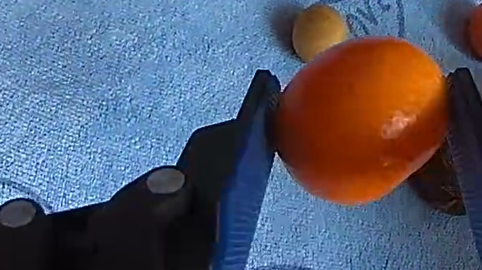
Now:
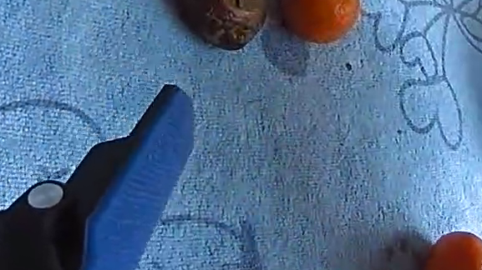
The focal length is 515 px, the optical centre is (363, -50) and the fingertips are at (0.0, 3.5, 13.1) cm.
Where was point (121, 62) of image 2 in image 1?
[360, 230]
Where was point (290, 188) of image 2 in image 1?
out of view
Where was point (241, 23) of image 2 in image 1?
[470, 195]
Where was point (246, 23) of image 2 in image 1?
[474, 195]
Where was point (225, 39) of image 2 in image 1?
[454, 207]
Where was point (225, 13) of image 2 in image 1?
[457, 187]
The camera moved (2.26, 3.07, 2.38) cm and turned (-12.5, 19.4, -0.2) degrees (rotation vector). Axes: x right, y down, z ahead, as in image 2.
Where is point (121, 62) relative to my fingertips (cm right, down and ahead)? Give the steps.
Match in image 1: (360, 230)
Lens distortion: too large to triangulate
Estimated depth ≈ 17.6 cm
Right of the camera ≈ -9.1 cm
Down from the camera ≈ 4.2 cm
From the fingertips = (right, down, depth) - fingertips = (-9.1, 4.2, 17.6) - (0.0, 3.5, 13.1) = (-9.1, 0.7, 4.5) cm
Would the fingertips close on that exact spot? no
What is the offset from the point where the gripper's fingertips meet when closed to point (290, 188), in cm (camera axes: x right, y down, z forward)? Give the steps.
Match in image 1: out of view, so can't triangulate
Estimated depth ≈ 20.5 cm
Right of the camera ≈ -3.2 cm
Down from the camera ≈ 10.4 cm
From the fingertips = (right, down, depth) - fingertips = (-3.2, 10.4, 20.5) - (0.0, 3.5, 13.1) = (-3.2, 6.9, 7.4) cm
Would the fingertips close on that exact spot? no
